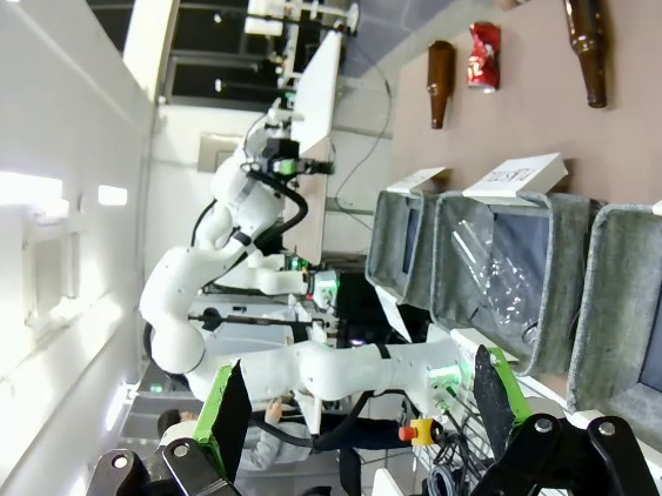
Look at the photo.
Prompt: between the surface at (57, 185) and the surface at (383, 265) which is further from camera
Answer in JSON.
Response: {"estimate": "surface at (57, 185)"}

Prompt: between the surface at (64, 269) and the surface at (403, 214) which is further from camera
Answer in JSON.
Response: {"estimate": "surface at (64, 269)"}

Prompt: between the surface at (375, 323) and the surface at (248, 94) which is further from camera
Answer in JSON.
Response: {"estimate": "surface at (248, 94)"}

Prompt: The surface at (32, 205) — depth in feet? Answer in JSON.
Response: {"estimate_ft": 7.4}

